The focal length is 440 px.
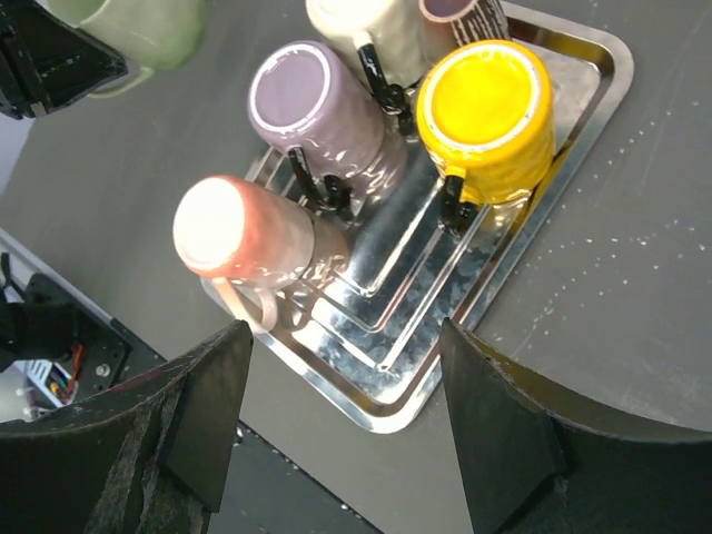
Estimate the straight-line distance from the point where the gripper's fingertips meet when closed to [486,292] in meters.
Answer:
0.20

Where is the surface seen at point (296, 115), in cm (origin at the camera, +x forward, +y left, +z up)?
(31.8, 4.3, 11.4)

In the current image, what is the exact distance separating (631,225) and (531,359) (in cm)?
11.7

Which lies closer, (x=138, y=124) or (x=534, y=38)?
(x=534, y=38)

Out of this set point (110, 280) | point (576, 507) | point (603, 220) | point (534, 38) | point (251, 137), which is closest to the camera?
point (576, 507)

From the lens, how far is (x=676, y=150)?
29.6cm

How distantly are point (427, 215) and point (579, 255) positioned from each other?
117mm

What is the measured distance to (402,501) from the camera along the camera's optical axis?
0.34m

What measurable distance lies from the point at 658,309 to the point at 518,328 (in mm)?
89

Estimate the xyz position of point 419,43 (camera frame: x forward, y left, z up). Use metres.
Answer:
(0.344, -0.051, 0.180)

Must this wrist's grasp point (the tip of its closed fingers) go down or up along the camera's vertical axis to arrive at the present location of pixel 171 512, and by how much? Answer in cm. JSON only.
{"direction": "down", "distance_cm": 2.6}

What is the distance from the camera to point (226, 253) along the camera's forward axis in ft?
1.06

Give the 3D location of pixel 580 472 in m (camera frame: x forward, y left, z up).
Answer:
(0.059, -0.031, -0.028)

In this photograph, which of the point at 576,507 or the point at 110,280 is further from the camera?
the point at 110,280

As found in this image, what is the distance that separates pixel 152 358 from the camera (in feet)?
1.50

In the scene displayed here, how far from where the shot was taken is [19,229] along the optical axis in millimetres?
589

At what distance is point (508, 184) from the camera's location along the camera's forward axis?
299mm

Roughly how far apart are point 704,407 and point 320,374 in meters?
0.27

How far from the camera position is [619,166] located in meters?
0.31

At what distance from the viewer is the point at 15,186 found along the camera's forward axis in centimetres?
60.8

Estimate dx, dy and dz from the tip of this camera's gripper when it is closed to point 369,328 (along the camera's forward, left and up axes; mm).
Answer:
(218, -16, -28)

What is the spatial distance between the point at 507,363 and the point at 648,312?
0.24m

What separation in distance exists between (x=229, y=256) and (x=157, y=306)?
0.638 feet

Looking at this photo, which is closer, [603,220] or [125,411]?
[125,411]

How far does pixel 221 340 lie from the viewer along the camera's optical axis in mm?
117

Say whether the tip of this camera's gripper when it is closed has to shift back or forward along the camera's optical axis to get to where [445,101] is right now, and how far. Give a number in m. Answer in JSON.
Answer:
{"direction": "forward", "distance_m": 0.126}

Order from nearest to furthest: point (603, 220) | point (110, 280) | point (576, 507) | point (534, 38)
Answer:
point (576, 507), point (603, 220), point (534, 38), point (110, 280)
